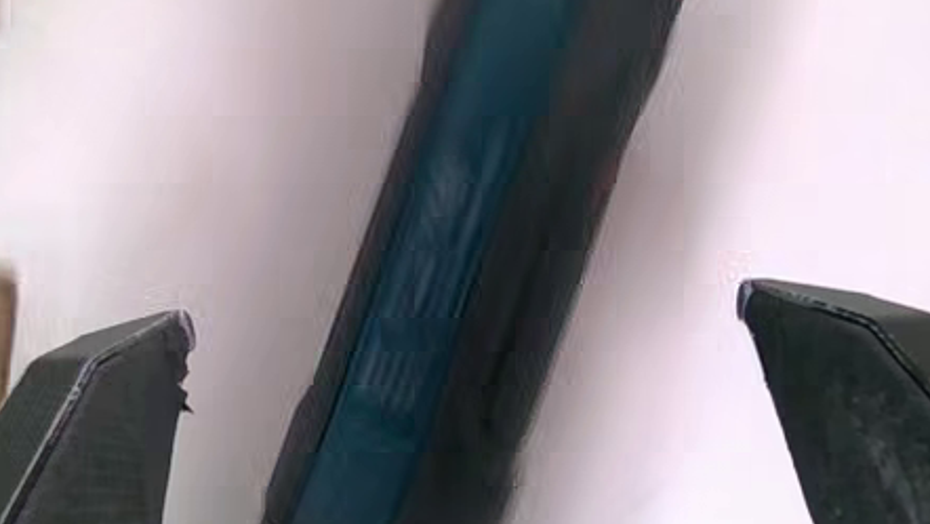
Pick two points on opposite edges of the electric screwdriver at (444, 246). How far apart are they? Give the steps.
Real span ≈ 3.1 cm
Edge pixels: (370, 221), (573, 291)
Span in pixels = √((573 − 370)² + (291 − 221)²) = 215 px
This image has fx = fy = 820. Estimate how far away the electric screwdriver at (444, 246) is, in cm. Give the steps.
Distance from the camera = focal length × real span ÷ span in pixels = 820 × 3.1 ÷ 215 = 11.8 cm
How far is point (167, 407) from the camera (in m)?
0.104
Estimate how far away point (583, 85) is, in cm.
11.5
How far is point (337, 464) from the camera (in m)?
0.113
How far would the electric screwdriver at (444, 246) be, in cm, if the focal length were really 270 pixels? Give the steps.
Distance from the camera = focal length × real span ÷ span in pixels = 270 × 3.1 ÷ 215 = 3.9 cm
